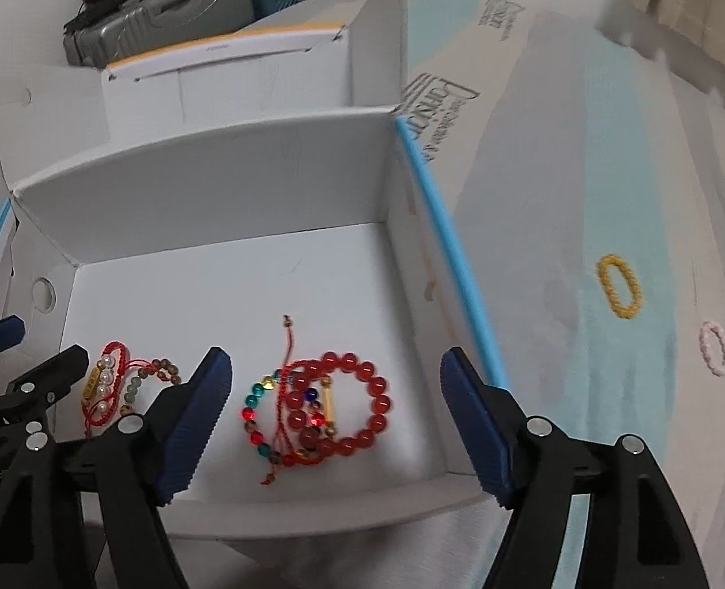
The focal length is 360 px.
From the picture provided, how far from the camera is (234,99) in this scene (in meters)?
0.384

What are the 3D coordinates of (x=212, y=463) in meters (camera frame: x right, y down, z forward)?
(-0.106, 0.125, 0.220)

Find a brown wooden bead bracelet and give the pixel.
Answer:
[151, 378]

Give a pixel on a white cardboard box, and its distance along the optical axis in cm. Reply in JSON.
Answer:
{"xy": [214, 188], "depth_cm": 25.1}

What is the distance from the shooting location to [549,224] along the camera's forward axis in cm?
33.6

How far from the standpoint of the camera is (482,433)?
82 mm

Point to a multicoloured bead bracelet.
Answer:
(260, 407)

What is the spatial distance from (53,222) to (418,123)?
1.403ft

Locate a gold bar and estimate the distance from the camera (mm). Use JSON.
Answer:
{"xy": [93, 382], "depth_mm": 231}

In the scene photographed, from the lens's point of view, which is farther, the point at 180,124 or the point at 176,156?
the point at 180,124

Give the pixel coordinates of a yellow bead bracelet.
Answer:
(618, 286)

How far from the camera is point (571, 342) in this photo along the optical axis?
0.273 metres

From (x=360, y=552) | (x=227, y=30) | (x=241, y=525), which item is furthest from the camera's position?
(x=227, y=30)

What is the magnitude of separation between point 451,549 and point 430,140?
0.413 meters

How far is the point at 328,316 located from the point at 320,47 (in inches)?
13.48

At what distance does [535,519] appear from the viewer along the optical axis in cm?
5.2

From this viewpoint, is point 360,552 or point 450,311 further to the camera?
point 360,552

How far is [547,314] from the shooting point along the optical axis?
0.285 meters

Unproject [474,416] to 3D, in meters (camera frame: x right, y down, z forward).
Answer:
(0.030, 0.033, 0.088)

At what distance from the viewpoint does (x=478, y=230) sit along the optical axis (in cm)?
32.4

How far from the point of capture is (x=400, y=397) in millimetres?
251

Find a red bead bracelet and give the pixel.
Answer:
(347, 407)

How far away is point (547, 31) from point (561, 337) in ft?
2.727
